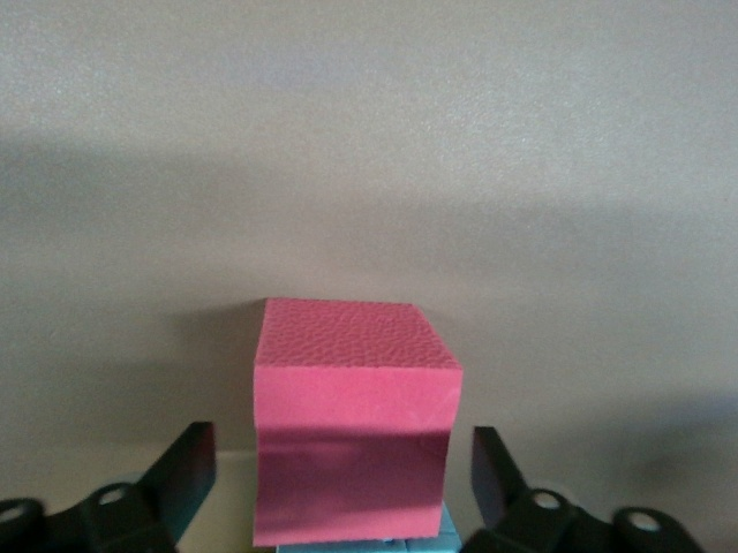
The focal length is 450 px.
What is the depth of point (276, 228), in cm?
16.6
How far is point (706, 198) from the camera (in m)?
0.191
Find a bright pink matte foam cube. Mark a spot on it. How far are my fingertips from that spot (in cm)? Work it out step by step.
Where the fingertips would meet: pixel (344, 450), depth ~ 16.4 cm
Bright pink matte foam cube: pixel (358, 380), depth ~ 12.0 cm
Ahead = object depth - fingertip depth = 12.0 - 16.4 = -4.4 cm
Right of the fingertips ~ 0.6 cm
Down from the fingertips ~ -3.5 cm
Straight-line distance = sqrt(ahead**2 + right**2 + down**2) = sqrt((-4.4)**2 + 0.6**2 + (-3.5)**2) = 5.7 cm
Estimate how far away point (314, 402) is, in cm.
12.0
